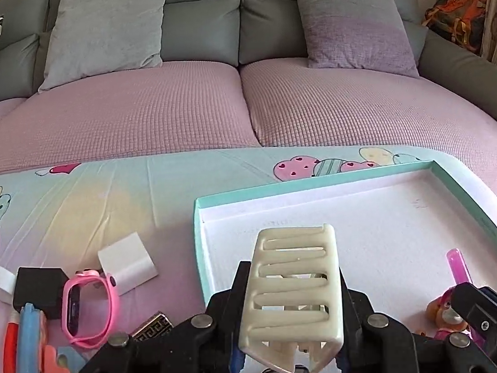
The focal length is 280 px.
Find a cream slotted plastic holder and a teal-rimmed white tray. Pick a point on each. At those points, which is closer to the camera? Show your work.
Cream slotted plastic holder: at (294, 285), depth ≈ 8.7 cm
Teal-rimmed white tray: at (377, 225), depth ≈ 26.9 cm
Comparison: 8.7 < 26.9
Closer to the camera: cream slotted plastic holder
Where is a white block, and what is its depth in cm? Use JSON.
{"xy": [127, 261], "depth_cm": 19.1}
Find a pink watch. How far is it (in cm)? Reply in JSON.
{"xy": [87, 308], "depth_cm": 17.3}
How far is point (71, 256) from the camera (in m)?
0.203
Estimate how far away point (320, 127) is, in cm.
46.1
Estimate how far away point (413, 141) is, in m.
0.483
